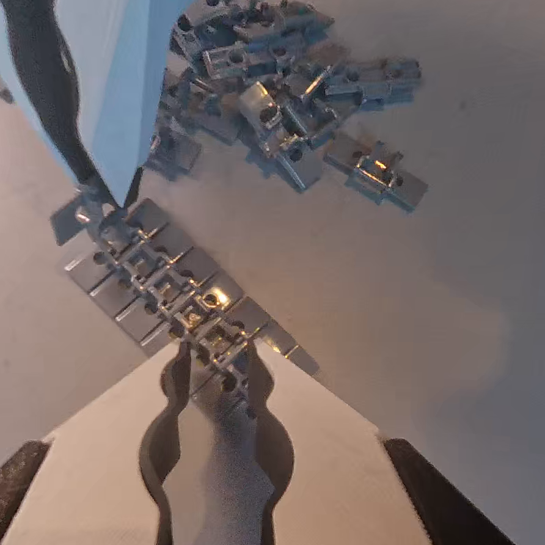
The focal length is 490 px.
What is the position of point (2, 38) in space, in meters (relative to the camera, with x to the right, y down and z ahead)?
(-0.067, -0.054, 0.133)

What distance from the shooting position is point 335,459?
8.7 centimetres

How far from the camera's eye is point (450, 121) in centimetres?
21.6

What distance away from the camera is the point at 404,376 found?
6.78 inches

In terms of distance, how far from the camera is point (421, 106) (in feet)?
0.71

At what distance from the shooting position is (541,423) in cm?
17.4

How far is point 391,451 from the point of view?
0.296ft

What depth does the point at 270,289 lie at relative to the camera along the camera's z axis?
0.18 m

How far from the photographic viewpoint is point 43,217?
171 millimetres

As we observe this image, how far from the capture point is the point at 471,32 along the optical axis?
23.3 centimetres

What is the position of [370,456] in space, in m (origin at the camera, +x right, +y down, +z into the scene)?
(0.018, 0.035, 0.089)
